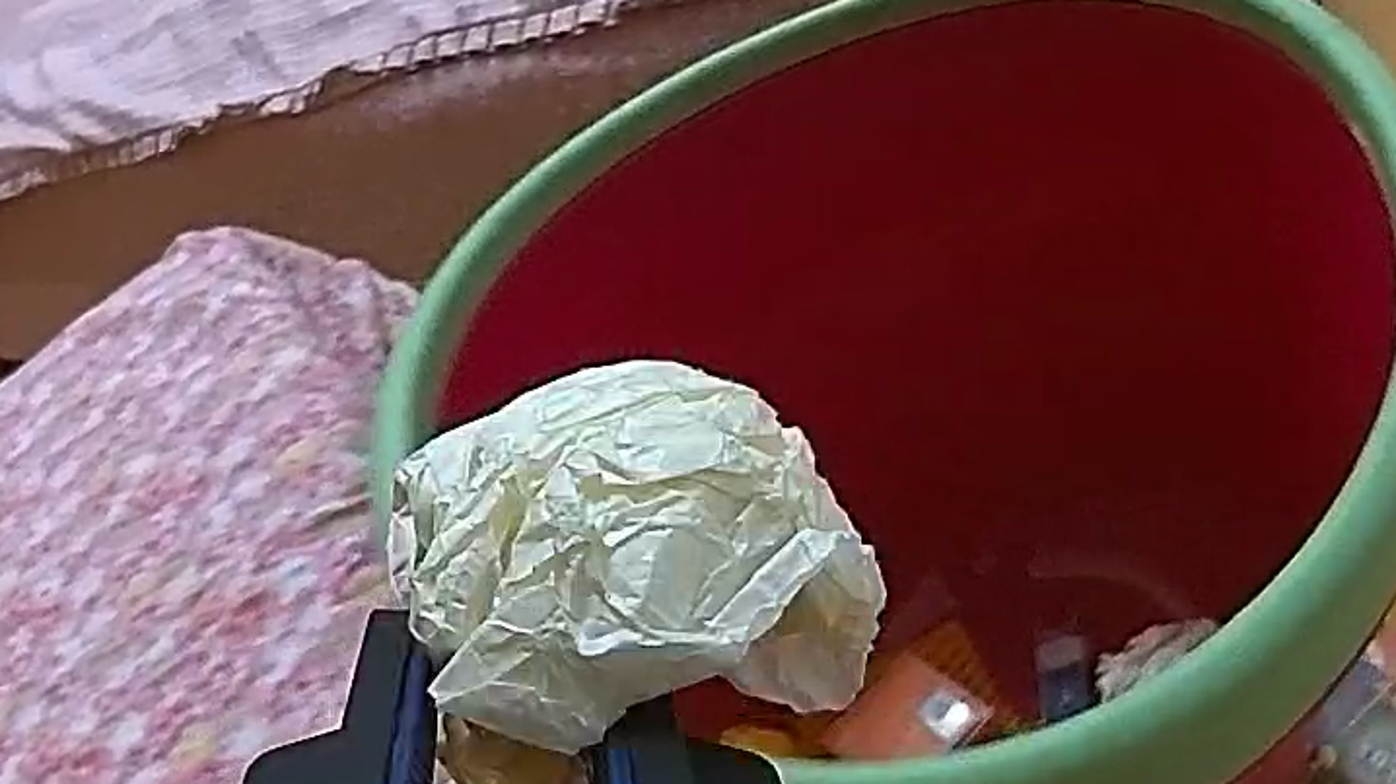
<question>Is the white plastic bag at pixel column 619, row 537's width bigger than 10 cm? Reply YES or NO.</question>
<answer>NO</answer>
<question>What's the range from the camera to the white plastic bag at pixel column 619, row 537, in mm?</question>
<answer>103 mm</answer>
